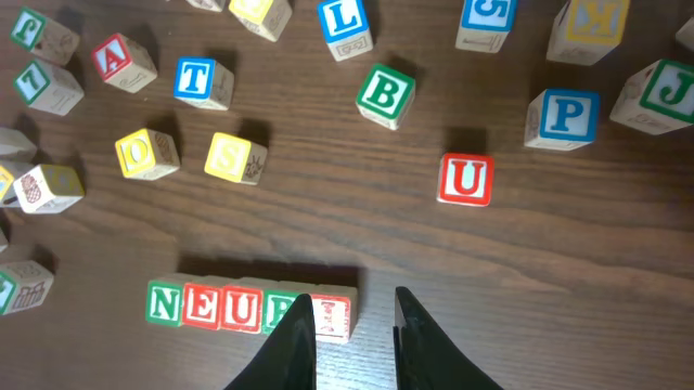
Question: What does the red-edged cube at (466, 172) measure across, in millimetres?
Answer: 31 mm.

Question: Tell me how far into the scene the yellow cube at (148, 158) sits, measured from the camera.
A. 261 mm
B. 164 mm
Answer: A

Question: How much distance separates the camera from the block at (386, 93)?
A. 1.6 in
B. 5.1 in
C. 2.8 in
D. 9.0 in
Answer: D

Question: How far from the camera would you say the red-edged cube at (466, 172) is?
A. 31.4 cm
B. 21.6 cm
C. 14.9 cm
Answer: B

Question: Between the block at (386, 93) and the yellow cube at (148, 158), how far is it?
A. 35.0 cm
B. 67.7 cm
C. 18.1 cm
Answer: C

